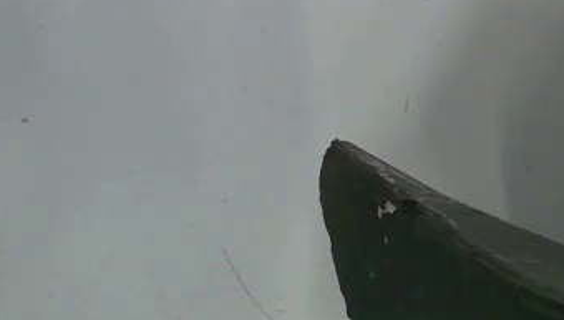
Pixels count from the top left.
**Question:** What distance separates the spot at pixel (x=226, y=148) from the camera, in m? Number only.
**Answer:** 0.290

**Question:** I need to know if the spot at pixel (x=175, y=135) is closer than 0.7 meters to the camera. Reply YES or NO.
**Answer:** YES.

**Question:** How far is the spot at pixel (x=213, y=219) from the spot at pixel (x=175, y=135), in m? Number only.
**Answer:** 0.039

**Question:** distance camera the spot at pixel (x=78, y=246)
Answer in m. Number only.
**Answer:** 0.253

